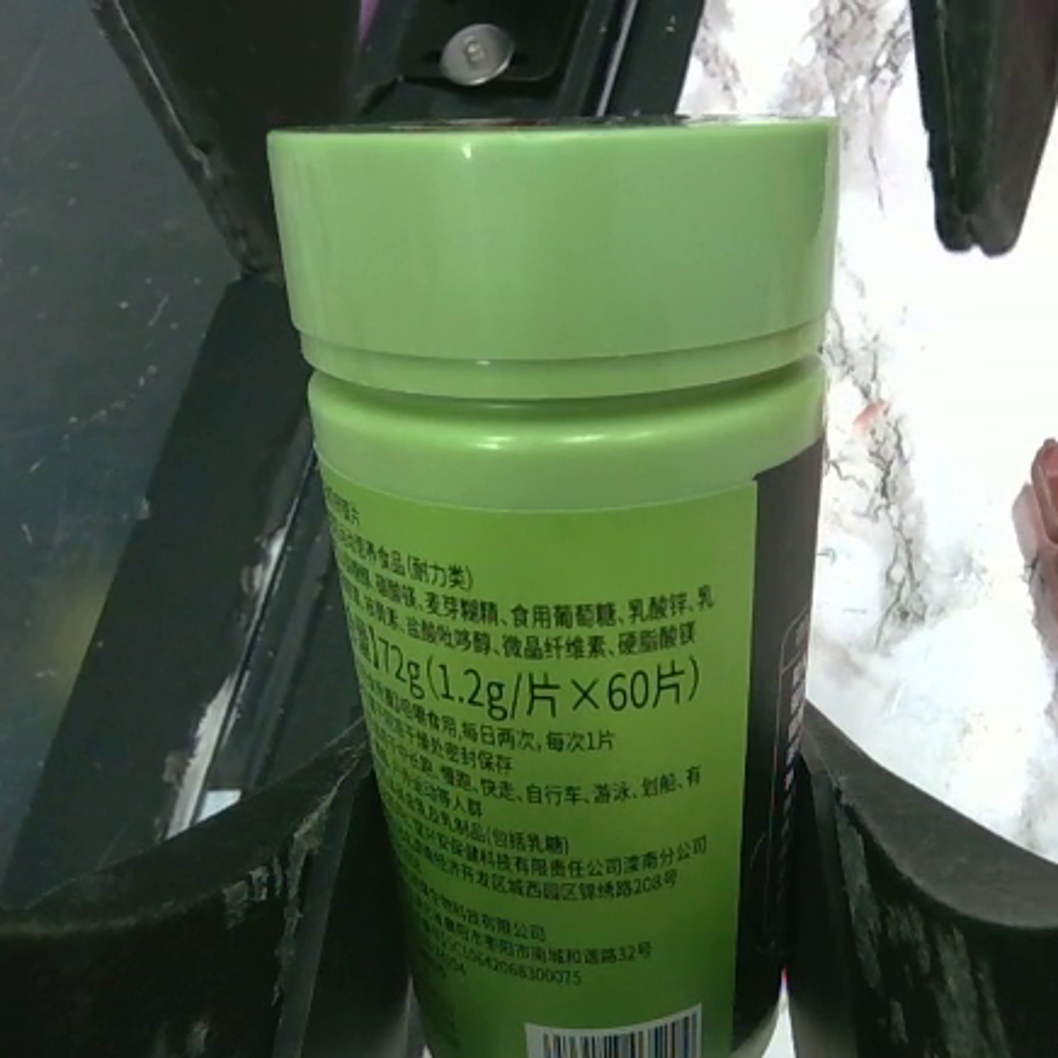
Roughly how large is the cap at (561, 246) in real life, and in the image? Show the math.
Actual span: about 4.4 cm
Edge pixels: (282, 246), (833, 246)
Apparent span = 833 - 282 = 551 px
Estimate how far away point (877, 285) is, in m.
0.322
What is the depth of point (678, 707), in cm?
8.4
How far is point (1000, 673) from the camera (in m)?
0.277
